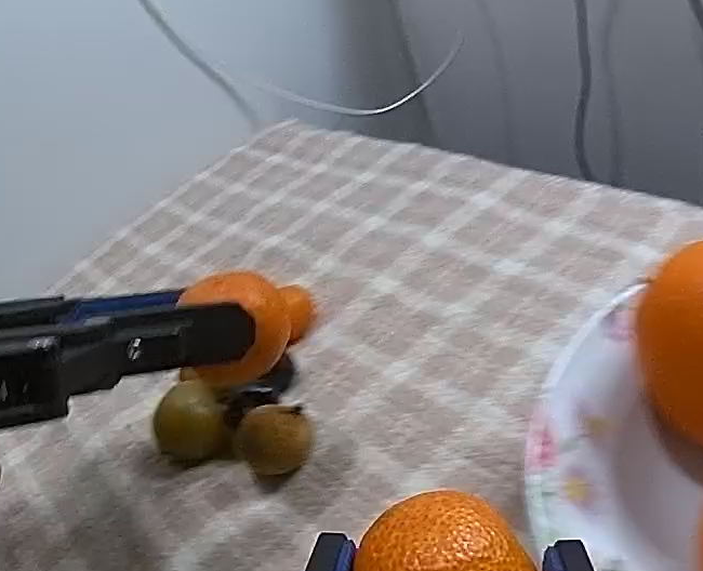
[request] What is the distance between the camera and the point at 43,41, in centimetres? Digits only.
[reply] 42.6
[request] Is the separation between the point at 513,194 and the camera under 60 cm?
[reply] Yes
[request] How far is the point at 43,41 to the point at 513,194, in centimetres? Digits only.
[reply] 34.6
